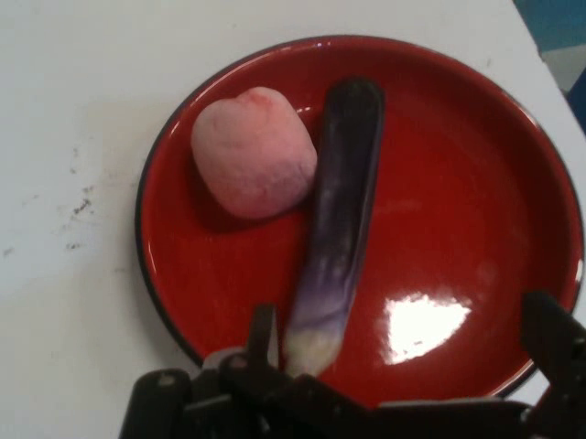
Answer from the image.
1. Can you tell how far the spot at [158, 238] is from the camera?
Estimated at 302 millimetres.
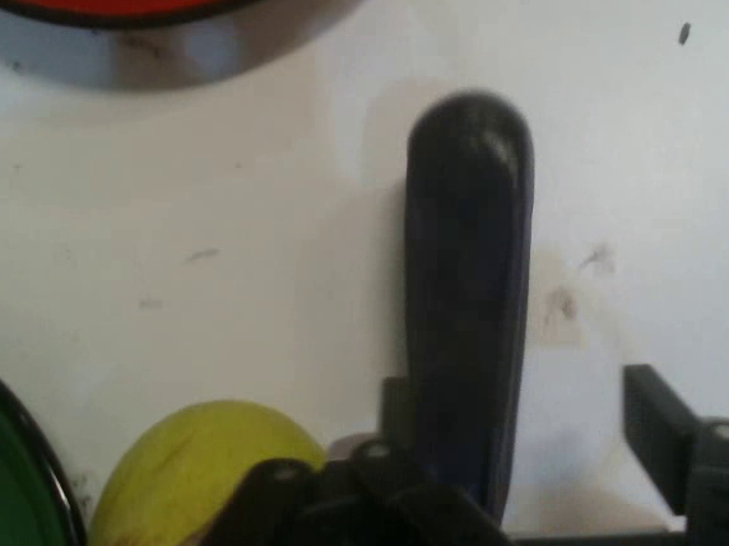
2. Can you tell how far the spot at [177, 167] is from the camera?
Estimated at 288 millimetres.
